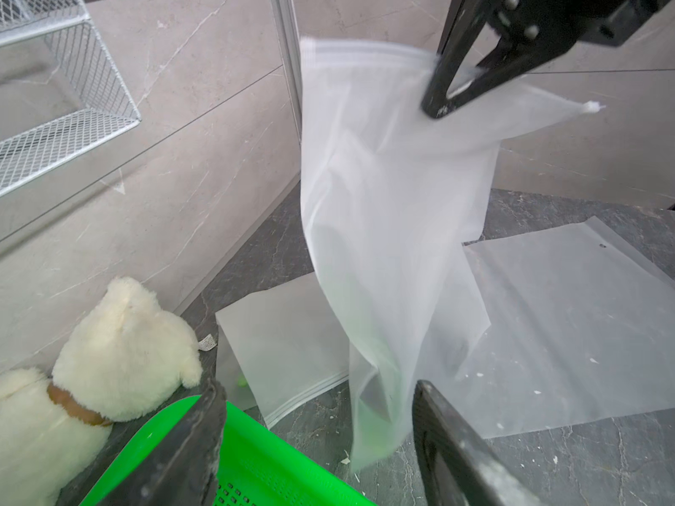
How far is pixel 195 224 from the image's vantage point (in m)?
0.50

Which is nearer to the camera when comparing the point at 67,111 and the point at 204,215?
the point at 67,111

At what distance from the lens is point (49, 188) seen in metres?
0.31

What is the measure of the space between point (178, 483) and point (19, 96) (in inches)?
16.09

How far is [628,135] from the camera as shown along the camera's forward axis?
0.51 meters

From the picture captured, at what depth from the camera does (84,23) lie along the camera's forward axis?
0.708 feet

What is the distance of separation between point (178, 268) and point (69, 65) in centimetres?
29.8

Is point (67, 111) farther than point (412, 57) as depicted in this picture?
Yes

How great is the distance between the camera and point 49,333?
0.34 m

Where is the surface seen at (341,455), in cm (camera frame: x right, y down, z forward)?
(0.3, 20.5, 31.7)

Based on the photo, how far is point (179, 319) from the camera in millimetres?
371

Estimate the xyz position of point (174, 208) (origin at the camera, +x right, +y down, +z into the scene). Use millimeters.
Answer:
(-274, -70, 454)

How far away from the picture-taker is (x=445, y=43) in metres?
0.17

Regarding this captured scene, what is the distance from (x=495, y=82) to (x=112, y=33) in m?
0.44

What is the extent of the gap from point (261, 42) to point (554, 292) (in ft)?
2.15

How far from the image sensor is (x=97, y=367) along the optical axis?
0.31 metres

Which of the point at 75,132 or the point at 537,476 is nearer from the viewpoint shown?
the point at 75,132

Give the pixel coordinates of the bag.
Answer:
(387,197)
